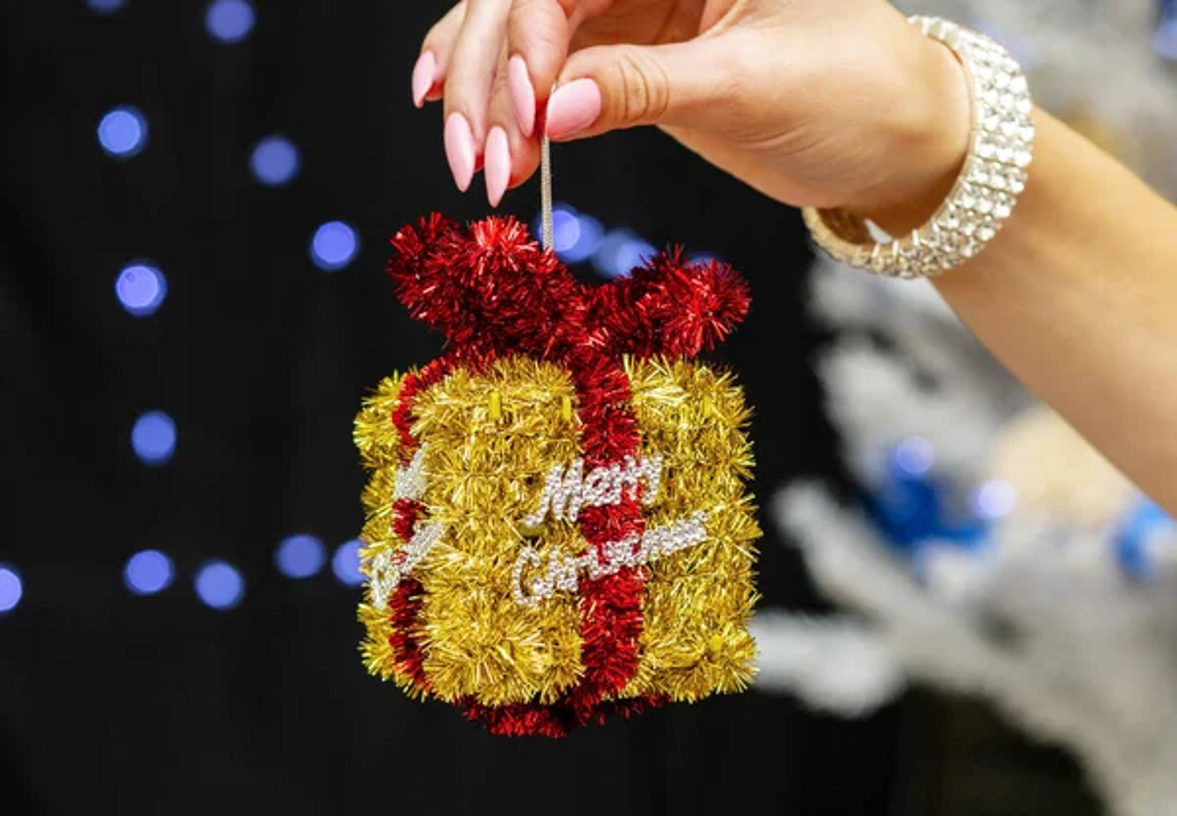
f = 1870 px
Input: Verify: width of the pearl bracelet at pixel [970, 187] > 110 millimetres?
a. Yes b. No
Output: b. No
Input: Looking at the picture, what's the actual width of the tinsel christmas ornament at pixel [556, 487]?
a. 39 millimetres b. 59 millimetres c. 129 millimetres d. 87 millimetres
Output: d. 87 millimetres
Input: Distance between the pearl bracelet at pixel [970, 187] and the tinsel christmas ornament at pixel [556, 487] please
a. 253 millimetres b. 139 millimetres
Output: b. 139 millimetres
Input: distance camera the pearl bracelet at pixel [970, 187]
a. 476 millimetres b. 819 millimetres
Output: a. 476 millimetres
